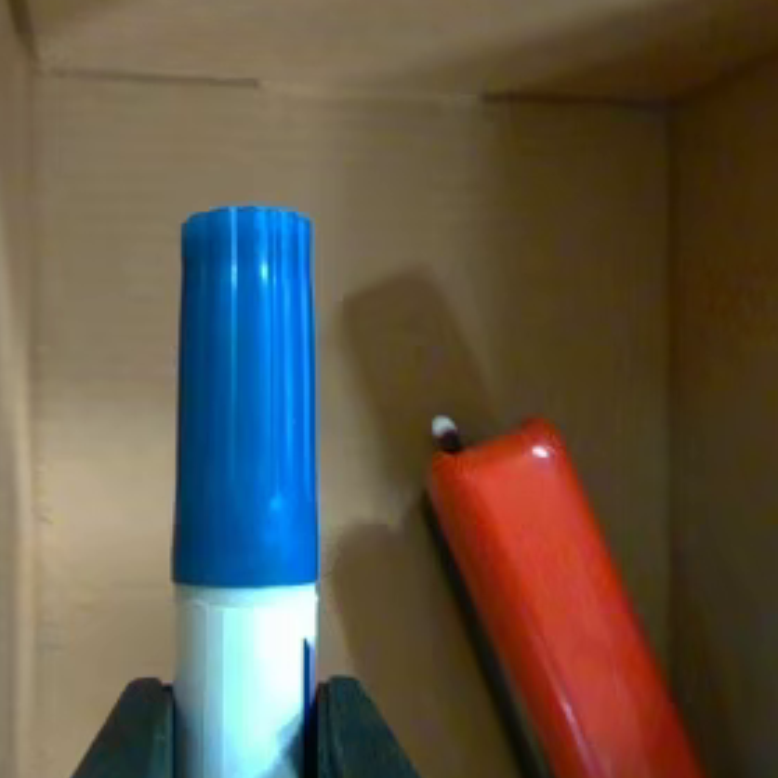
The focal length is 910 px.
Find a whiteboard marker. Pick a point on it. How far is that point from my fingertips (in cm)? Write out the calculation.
Where the fingertips would meet: at (245, 724), depth ~ 9.5 cm
Whiteboard marker: at (243, 497), depth ~ 8.8 cm
Forward = object depth - fingertip depth = 8.8 - 9.5 = -0.7 cm
Right of the fingertips ~ 0.0 cm
Down from the fingertips ~ -2.5 cm
Total distance = sqrt(forward**2 + right**2 + down**2) = sqrt((-0.7)**2 + 0.0**2 + (-2.5)**2) = 2.6 cm
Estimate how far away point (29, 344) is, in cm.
16.5
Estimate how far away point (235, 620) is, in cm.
8.5
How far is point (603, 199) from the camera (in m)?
0.18
